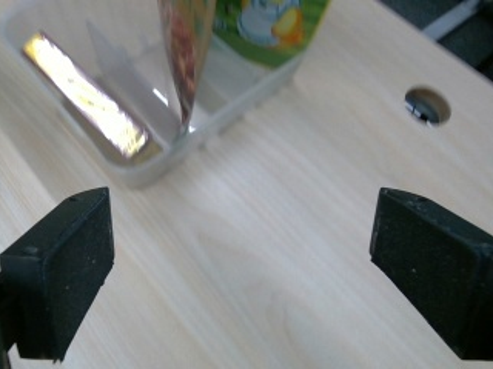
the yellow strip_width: 21 mm.
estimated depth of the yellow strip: 239 mm.
